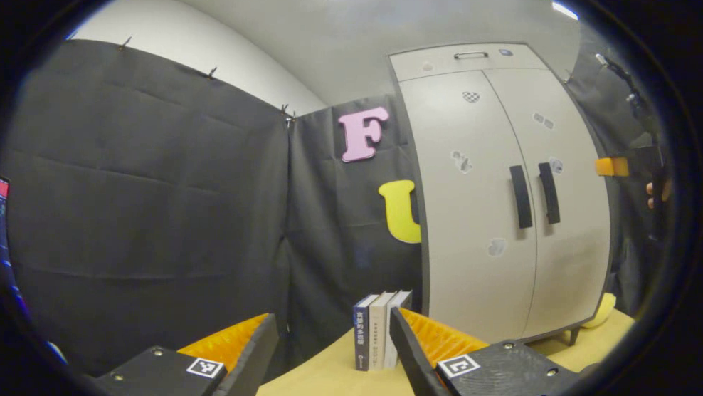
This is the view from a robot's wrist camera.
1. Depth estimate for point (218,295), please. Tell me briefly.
About 27.8 inches from the camera.
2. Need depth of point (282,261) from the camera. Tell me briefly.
Around 42.7 inches.
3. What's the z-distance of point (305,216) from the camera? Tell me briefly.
Depth: 46.7 inches.
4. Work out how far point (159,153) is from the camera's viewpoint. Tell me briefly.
It's roughly 22.6 inches from the lens.
